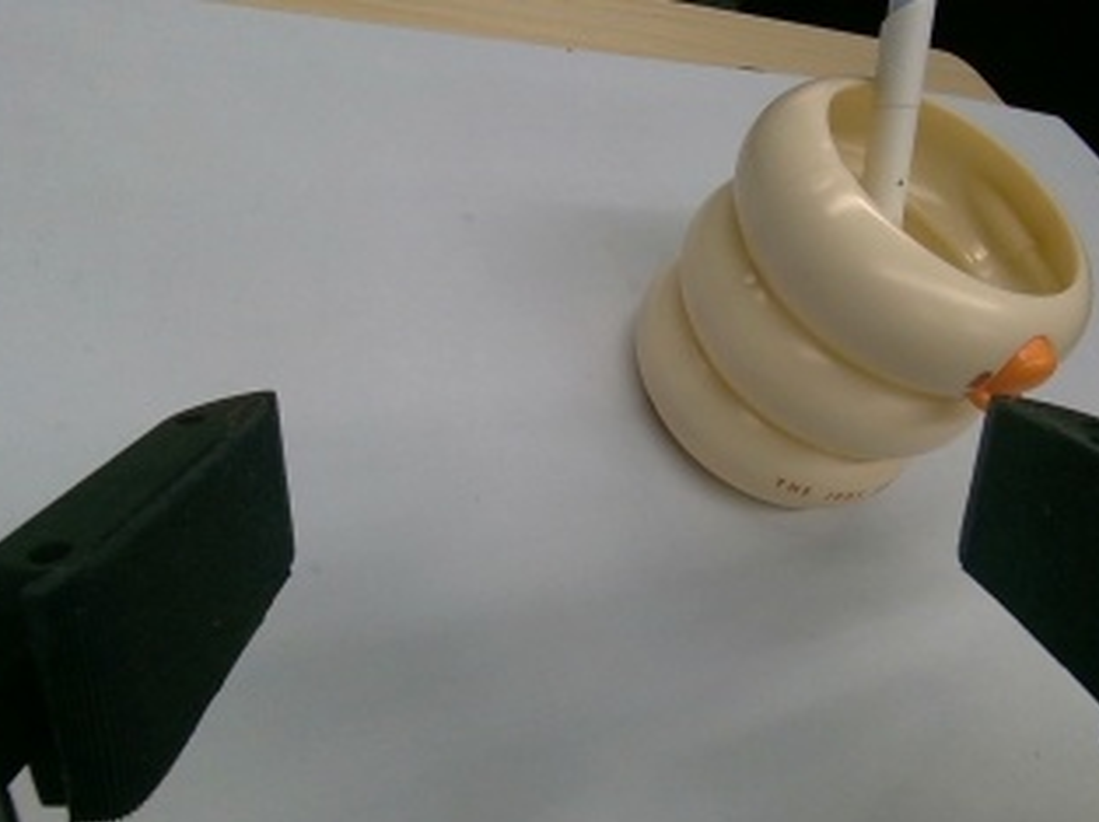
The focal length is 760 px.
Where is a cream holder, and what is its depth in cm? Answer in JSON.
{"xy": [838, 323], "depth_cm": 18.2}
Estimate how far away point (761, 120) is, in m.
0.198
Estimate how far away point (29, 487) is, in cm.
17.0
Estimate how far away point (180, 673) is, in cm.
7.2
